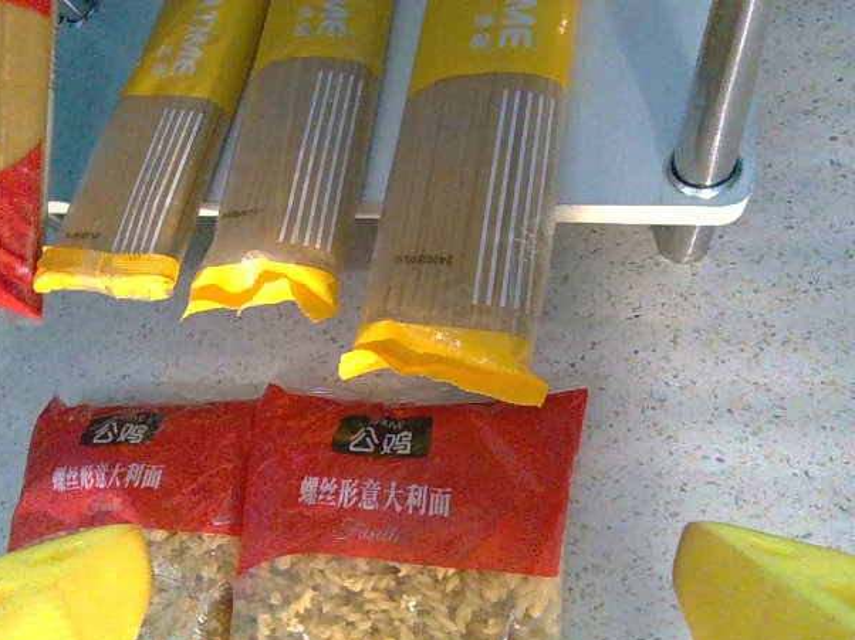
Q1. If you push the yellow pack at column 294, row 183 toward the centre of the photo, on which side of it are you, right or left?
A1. left

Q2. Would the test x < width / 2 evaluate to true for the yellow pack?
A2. yes

